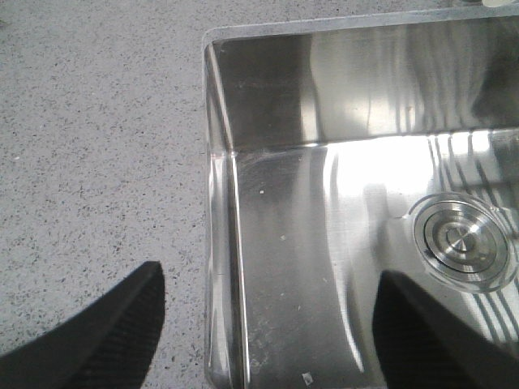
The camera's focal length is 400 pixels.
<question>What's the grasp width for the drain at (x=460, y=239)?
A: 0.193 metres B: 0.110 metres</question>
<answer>B</answer>
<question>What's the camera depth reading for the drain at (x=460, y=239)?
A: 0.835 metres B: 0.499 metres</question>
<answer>B</answer>
